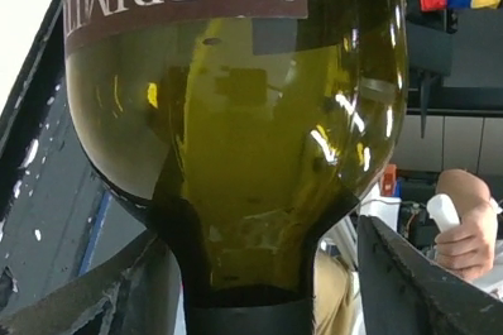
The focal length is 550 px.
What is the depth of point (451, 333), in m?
0.073
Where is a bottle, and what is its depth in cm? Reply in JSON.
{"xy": [235, 33], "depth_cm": 8.9}
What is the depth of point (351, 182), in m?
0.103
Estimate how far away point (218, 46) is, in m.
0.089
